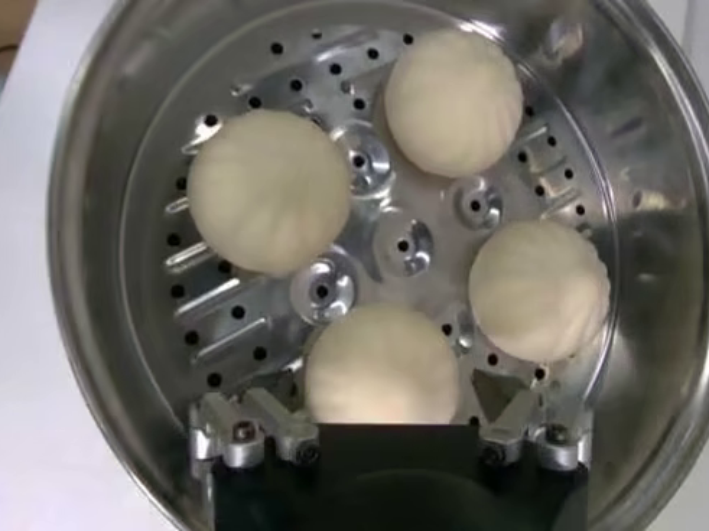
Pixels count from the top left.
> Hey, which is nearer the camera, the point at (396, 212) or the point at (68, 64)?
the point at (396, 212)
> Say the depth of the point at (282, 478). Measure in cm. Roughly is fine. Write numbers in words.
fourteen centimetres
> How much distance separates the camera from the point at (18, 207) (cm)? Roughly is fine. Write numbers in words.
thirty-five centimetres
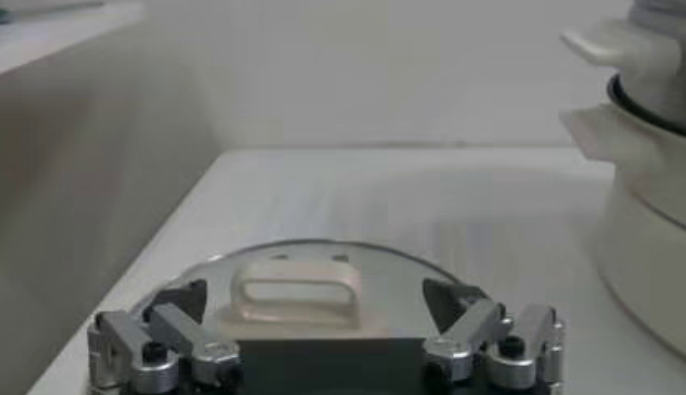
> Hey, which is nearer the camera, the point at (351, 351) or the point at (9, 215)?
the point at (351, 351)
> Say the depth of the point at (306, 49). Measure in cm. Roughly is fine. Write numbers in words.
sixty-seven centimetres
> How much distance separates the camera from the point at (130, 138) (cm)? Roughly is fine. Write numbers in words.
seventy-four centimetres
